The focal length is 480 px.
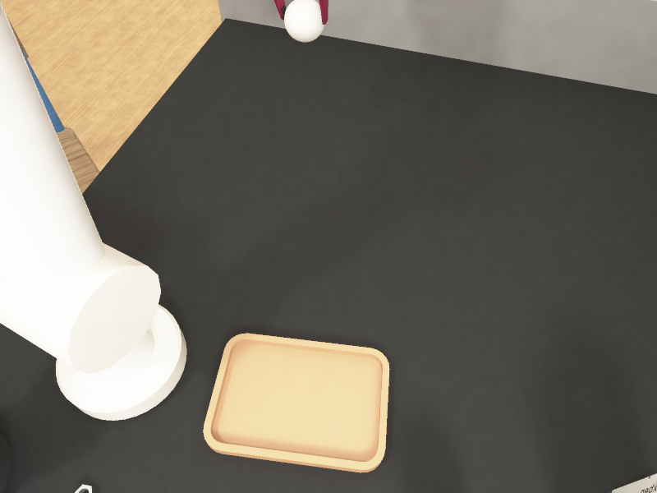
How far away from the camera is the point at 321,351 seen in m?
0.57

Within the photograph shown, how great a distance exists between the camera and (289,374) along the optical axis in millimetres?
554

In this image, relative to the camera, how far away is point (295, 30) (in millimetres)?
600

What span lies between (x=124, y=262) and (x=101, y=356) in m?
0.09

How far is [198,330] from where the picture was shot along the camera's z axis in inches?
23.15

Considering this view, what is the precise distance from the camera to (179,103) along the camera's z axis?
0.85 metres

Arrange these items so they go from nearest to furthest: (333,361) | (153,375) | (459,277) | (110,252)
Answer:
1. (110,252)
2. (153,375)
3. (333,361)
4. (459,277)

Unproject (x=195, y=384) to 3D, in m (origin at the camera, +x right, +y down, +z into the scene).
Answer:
(-0.151, 0.157, 0.549)

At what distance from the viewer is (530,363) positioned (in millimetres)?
568

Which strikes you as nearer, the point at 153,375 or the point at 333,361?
the point at 153,375

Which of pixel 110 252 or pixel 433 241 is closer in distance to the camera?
pixel 110 252

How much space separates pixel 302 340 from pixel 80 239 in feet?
0.92

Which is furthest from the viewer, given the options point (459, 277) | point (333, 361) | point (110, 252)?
point (459, 277)

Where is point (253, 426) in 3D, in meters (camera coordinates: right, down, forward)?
(-0.081, 0.194, 0.519)

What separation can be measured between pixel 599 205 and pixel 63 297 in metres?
0.71

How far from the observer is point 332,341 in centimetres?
58.2

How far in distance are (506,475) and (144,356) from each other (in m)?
0.40

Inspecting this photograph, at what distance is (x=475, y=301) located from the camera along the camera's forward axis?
61.7cm

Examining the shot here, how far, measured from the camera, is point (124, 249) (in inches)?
25.93

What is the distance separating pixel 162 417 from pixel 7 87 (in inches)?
14.80

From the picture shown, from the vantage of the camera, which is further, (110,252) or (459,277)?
(459,277)

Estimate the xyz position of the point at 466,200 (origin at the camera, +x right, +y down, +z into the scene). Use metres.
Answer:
(0.205, -0.068, 0.719)

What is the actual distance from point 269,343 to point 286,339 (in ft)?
0.07
